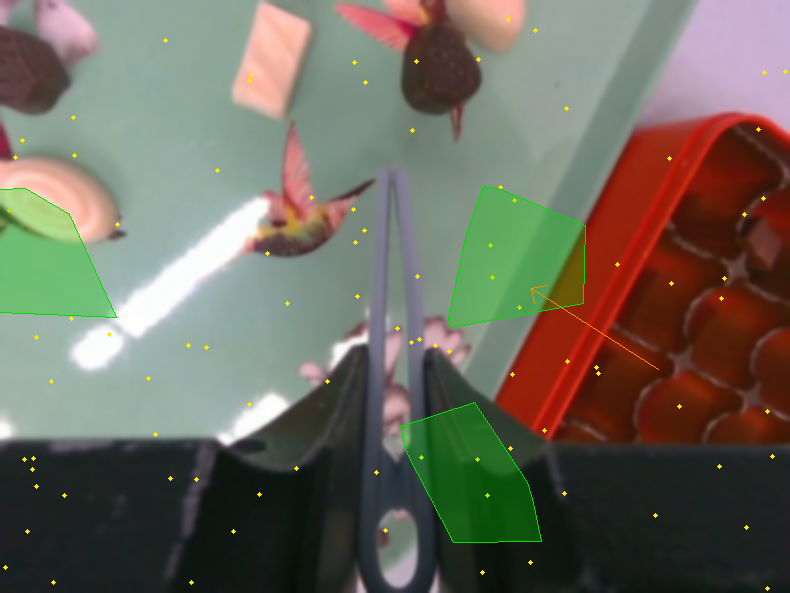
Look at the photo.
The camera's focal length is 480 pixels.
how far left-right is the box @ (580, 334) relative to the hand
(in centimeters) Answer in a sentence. It's 6.9 centimetres to the right.
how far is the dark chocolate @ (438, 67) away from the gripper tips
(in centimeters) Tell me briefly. Close to 10.9 centimetres.
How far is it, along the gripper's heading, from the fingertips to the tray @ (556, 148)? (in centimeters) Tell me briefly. Close to 10.5 centimetres.
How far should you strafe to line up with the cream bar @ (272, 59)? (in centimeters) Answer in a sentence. That's 4.4 centimetres to the left.
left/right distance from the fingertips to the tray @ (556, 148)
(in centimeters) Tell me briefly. Estimate: 7.0 centimetres to the right.
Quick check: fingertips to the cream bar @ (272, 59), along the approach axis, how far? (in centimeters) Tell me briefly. Close to 9.0 centimetres.
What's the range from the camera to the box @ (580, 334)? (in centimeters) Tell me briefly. Roughly 18.2 centimetres.
